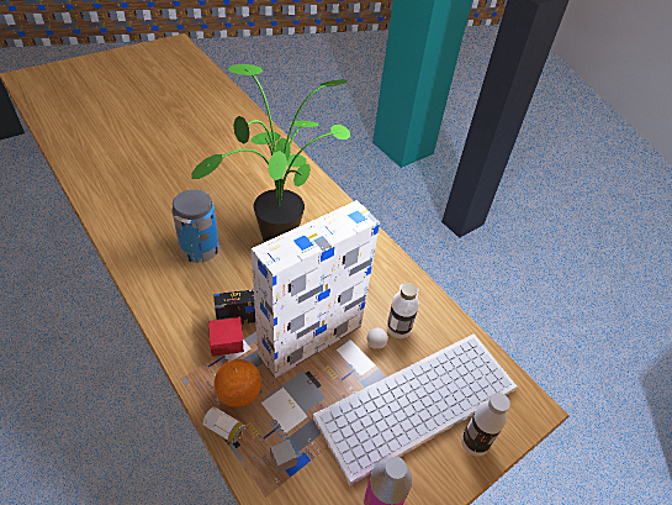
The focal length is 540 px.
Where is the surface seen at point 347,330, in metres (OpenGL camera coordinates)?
(0.022, -0.149, -1.043)

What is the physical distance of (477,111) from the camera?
6.823 ft

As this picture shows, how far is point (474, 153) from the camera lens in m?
2.190

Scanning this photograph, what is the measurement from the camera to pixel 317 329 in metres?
0.963

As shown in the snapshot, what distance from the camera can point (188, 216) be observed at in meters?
1.050

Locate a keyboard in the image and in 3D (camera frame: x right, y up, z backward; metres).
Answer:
[411,406], at (0.132, -0.269, -0.949)

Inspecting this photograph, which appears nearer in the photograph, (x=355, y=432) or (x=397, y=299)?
(x=355, y=432)

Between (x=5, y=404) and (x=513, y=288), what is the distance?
194.2 centimetres

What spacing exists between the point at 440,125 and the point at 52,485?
7.279 feet

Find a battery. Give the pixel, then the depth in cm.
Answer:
[223, 425], 89.2 cm

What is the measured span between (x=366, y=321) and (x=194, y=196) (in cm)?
42.1

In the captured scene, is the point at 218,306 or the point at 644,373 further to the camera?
the point at 644,373

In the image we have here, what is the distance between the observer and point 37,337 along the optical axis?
2.017 meters

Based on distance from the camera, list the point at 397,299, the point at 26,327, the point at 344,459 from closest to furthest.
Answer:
1. the point at 344,459
2. the point at 397,299
3. the point at 26,327

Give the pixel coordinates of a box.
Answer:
(236, 305)

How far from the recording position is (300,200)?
45.74 inches

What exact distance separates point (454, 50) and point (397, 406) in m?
1.948

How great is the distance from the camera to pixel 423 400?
3.144 feet

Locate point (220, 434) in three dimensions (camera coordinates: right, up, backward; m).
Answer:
(-0.187, -0.293, -0.895)

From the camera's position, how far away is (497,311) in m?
2.229

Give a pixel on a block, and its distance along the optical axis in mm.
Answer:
(282,456), 864 mm
